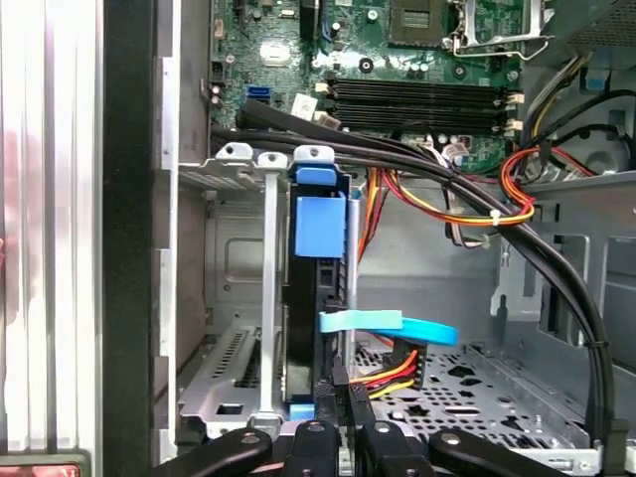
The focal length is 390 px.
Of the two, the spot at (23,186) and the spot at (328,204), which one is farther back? The spot at (23,186) sits farther back.
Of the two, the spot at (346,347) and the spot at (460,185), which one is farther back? The spot at (460,185) sits farther back.
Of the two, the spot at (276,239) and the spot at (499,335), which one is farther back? The spot at (499,335) sits farther back.
